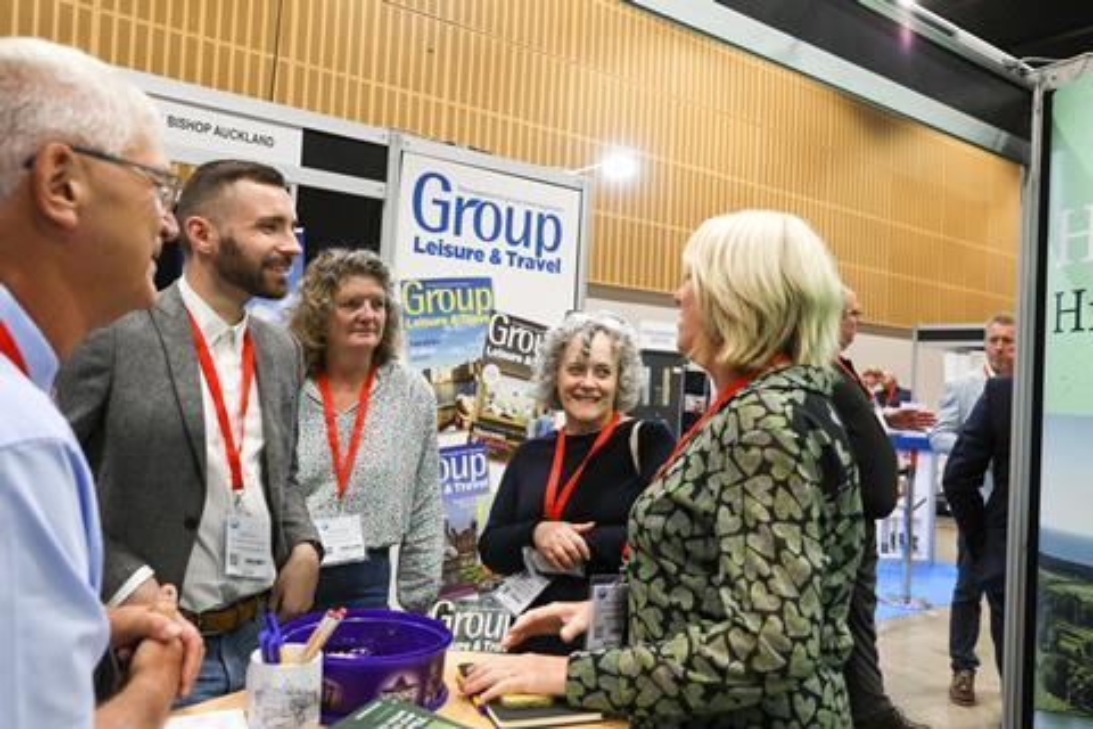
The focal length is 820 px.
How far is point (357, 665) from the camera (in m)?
1.243
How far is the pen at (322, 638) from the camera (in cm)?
113.0
